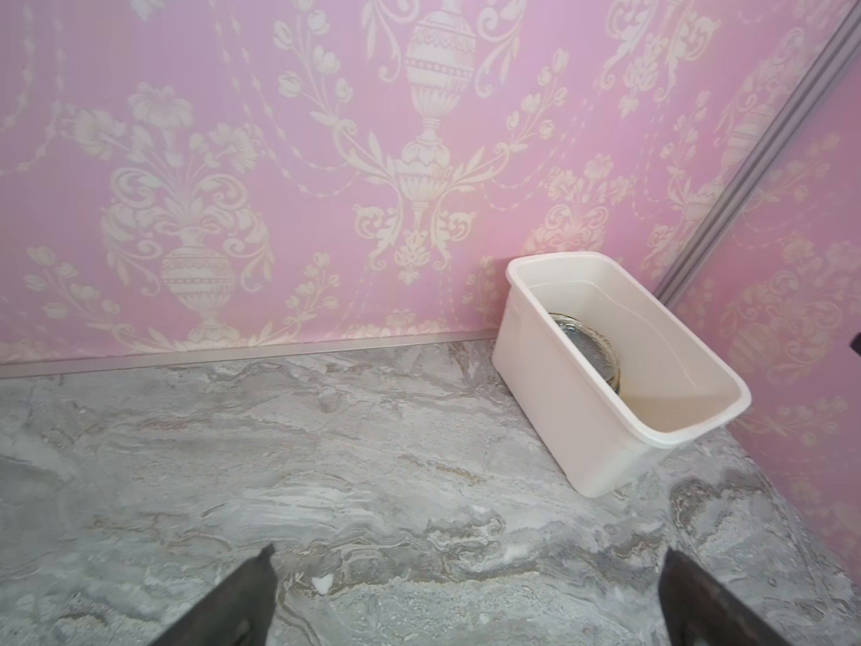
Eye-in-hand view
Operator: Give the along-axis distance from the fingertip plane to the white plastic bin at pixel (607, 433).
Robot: approximately 32.4 centimeters
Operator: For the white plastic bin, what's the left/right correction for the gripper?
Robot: 17.5 centimeters to the right
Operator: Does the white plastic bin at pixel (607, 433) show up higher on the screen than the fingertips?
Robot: yes
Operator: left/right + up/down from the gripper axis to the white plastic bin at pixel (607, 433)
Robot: 17.5 centimeters to the right, 21.6 centimeters down
